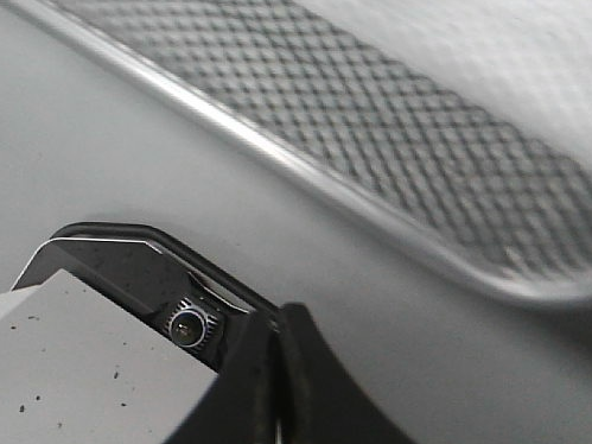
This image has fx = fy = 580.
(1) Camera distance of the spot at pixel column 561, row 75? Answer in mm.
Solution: 197 mm.
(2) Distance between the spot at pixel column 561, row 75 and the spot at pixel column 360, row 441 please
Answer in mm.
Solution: 168 mm.
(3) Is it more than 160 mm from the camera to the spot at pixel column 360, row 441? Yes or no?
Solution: No.
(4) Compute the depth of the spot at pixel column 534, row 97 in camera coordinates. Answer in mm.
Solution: 199 mm.
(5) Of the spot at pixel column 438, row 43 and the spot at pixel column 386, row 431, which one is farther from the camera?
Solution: The spot at pixel column 438, row 43.
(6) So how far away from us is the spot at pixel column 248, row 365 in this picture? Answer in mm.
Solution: 91 mm.
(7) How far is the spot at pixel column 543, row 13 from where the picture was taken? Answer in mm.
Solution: 197 mm.
